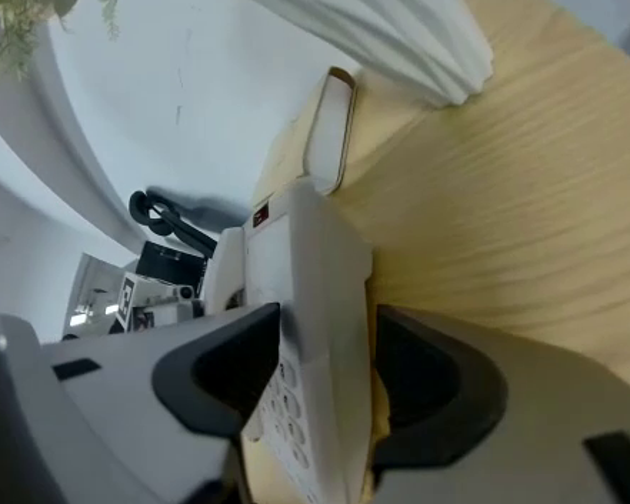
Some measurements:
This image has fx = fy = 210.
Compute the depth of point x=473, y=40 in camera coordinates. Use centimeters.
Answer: That's 6 centimeters.
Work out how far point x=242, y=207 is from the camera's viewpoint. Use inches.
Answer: Its depth is about 30 inches.
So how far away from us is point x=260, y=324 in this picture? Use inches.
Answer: Somewhere near 4 inches.
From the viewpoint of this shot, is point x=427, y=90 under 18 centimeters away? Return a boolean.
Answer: true
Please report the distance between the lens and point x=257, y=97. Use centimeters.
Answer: Roughly 30 centimeters.
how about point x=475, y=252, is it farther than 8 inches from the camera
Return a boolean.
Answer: false
